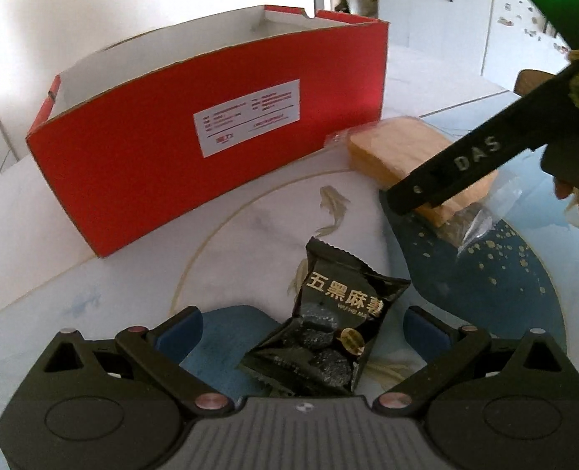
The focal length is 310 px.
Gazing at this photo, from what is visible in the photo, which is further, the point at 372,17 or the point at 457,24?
the point at 372,17

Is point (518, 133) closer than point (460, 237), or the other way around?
point (518, 133)

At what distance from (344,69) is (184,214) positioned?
165 mm

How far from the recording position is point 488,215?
0.630 ft

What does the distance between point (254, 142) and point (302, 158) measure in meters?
0.052

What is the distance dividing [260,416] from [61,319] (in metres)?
0.189

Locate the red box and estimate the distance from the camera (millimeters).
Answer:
(207, 131), 189 millimeters

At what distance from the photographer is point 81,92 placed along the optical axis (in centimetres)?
26.6

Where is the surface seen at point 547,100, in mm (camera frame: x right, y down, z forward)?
(107, -56, 88)

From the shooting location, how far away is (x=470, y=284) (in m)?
0.163

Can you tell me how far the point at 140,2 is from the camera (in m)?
0.719

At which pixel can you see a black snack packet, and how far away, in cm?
(328, 328), 12.7 cm

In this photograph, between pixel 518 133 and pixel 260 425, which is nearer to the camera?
pixel 260 425

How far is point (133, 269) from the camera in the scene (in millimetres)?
191

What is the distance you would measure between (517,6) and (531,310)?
199.9cm

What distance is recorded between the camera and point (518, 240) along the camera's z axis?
0.179 m

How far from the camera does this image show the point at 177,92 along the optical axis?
15.8cm

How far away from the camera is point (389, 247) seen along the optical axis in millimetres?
187

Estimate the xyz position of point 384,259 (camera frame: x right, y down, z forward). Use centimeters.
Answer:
(5.7, 1.5, 18.2)
